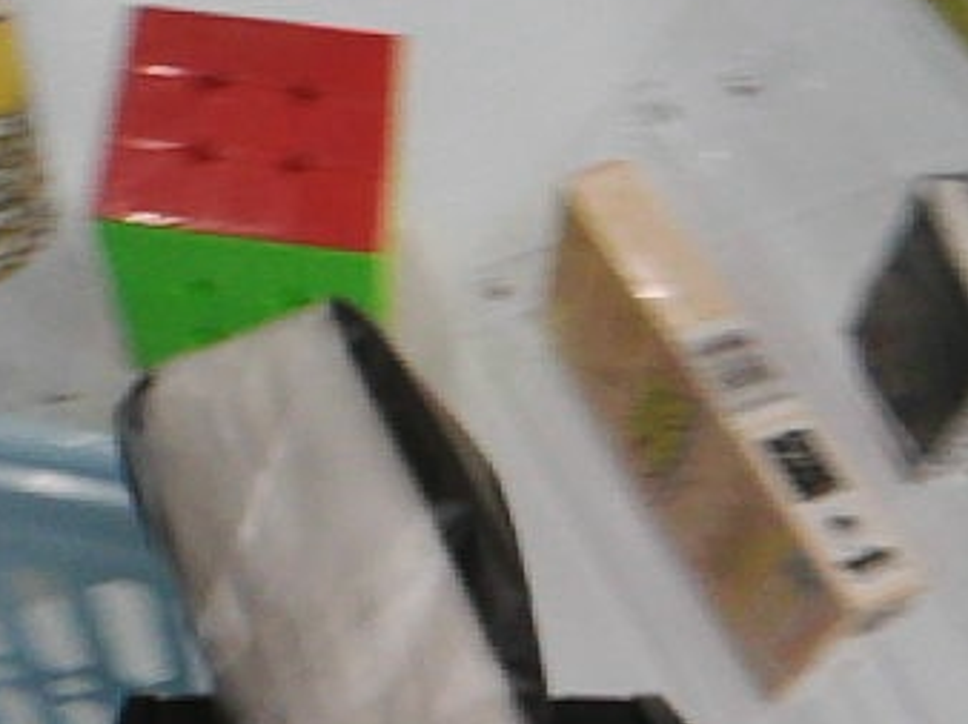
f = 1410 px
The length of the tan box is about 15.3 centimeters.
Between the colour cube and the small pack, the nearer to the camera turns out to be the colour cube.
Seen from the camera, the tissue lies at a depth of 9.4 centimeters.
